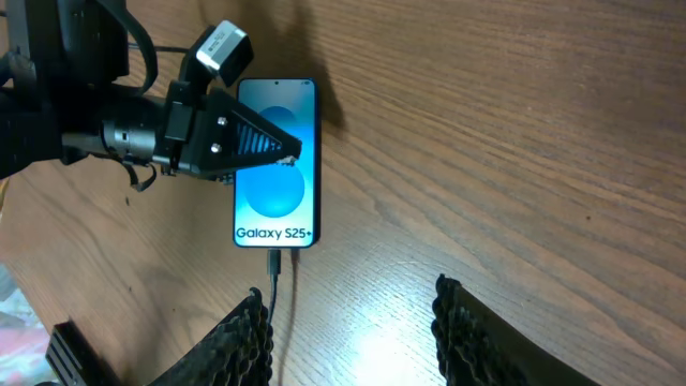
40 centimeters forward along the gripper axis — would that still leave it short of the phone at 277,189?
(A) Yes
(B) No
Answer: B
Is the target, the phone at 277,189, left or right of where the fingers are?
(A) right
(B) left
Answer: B
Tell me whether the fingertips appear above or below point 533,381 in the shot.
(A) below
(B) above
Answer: B
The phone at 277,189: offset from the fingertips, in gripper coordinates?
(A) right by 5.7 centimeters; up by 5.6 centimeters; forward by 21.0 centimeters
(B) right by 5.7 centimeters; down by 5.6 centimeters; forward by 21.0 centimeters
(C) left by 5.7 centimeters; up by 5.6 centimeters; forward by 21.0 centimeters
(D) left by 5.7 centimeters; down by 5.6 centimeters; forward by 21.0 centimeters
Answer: D
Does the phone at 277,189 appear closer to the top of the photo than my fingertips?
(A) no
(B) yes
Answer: B
